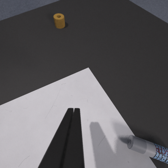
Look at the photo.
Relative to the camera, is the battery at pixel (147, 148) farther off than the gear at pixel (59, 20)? No
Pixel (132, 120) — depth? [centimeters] Around 16.5 centimeters
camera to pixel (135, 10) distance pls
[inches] Around 12.2 inches
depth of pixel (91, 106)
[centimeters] Around 17.0 centimeters
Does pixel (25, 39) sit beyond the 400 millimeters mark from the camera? No
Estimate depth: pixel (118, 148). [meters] Around 0.146 meters
